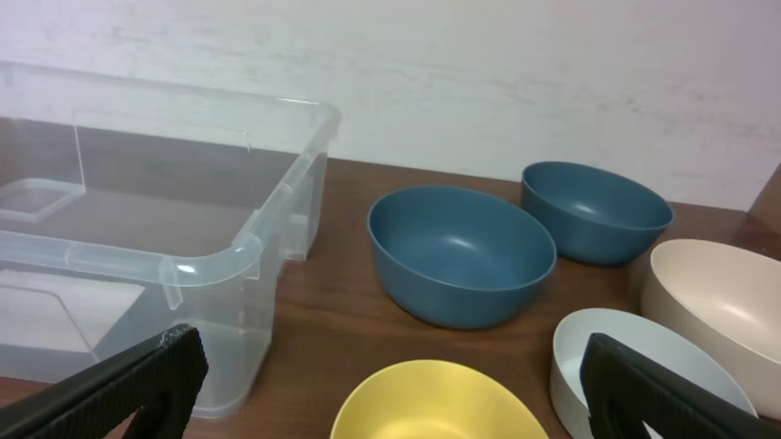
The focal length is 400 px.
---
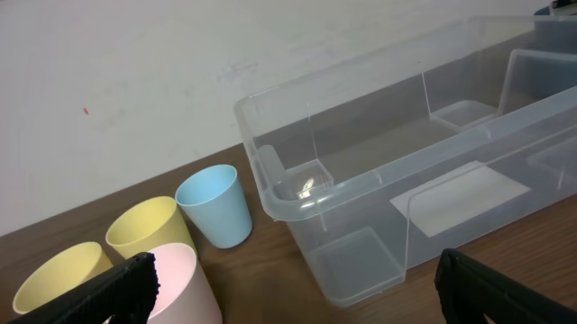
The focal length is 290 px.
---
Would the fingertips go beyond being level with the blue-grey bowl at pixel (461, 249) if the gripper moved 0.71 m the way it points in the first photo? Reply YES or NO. YES
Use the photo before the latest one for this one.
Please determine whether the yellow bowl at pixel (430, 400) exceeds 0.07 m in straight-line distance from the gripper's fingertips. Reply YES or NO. YES
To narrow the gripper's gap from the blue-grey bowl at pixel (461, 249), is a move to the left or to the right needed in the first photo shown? right
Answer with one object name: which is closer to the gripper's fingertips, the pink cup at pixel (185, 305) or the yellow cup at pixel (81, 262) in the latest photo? pink cup
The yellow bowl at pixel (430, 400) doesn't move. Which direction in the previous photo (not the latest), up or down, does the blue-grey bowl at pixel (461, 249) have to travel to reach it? down
